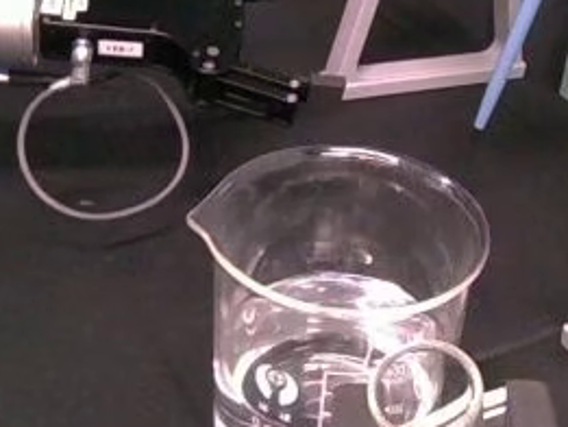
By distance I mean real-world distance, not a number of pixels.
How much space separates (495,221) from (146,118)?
23.0 cm

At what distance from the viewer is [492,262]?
18.50 inches

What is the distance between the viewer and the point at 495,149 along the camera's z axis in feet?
1.837

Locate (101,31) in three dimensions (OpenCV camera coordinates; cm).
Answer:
(-8.7, -8.8, 41.5)

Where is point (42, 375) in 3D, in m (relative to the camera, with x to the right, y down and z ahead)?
(-0.102, 0.069, 0.386)

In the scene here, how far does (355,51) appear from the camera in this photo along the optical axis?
23.16 inches

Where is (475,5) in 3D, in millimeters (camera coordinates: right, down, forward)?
(231, -251, 1001)

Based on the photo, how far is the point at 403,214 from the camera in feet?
1.050

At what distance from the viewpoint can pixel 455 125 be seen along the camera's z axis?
584 mm

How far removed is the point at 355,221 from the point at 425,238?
0.099 ft

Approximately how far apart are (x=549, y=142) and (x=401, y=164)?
0.291 metres

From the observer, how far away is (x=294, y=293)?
338 millimetres

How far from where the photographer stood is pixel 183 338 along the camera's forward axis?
407 millimetres

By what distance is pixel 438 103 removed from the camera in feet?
1.987

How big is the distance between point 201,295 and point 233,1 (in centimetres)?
15.0

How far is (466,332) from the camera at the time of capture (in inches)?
16.83

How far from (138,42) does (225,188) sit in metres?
0.152

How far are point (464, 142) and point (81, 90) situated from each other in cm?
25.9
